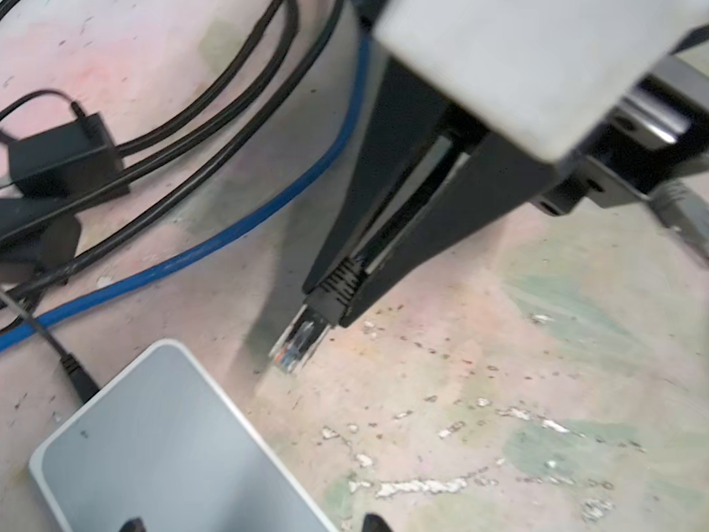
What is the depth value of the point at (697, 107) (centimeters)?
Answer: About 12.6 centimeters.
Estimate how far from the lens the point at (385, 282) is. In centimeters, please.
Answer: That's 15.0 centimeters.
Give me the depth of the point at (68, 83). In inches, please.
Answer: The depth is 10.1 inches.
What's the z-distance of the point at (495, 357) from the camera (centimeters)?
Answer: It's 19.9 centimeters away.
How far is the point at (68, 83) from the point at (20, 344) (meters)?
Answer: roughly 0.171 meters
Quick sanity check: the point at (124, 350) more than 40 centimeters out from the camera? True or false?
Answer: False.
